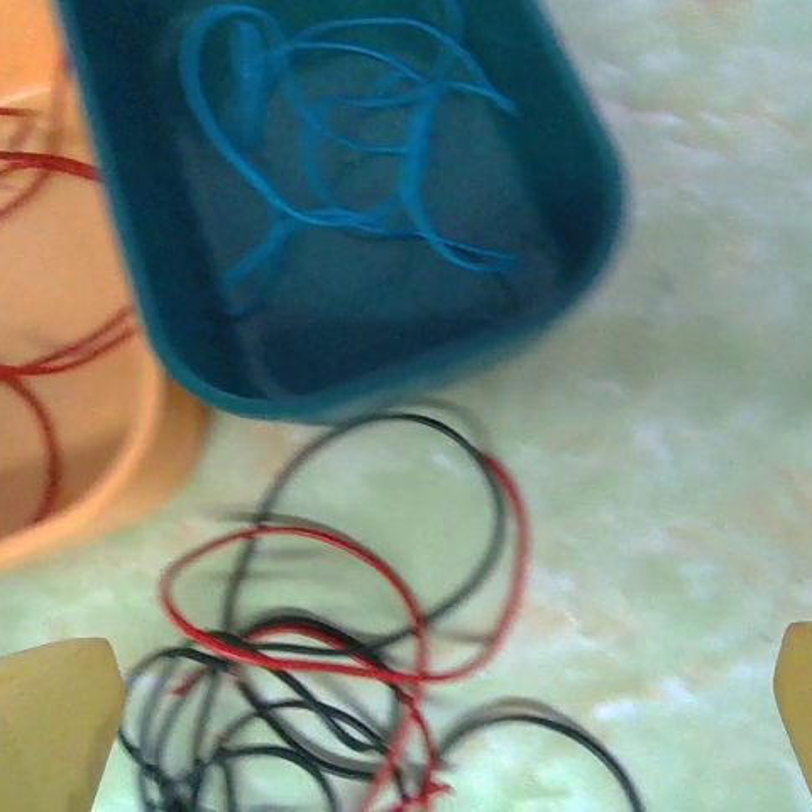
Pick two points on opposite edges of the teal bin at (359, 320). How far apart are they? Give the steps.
Actual size ≈ 16.9 cm
Edges: (112, 210), (623, 210)
Size in pixels = 623 - 112 = 511 px
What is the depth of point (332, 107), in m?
0.298
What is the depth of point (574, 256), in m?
0.249
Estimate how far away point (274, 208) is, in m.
0.288
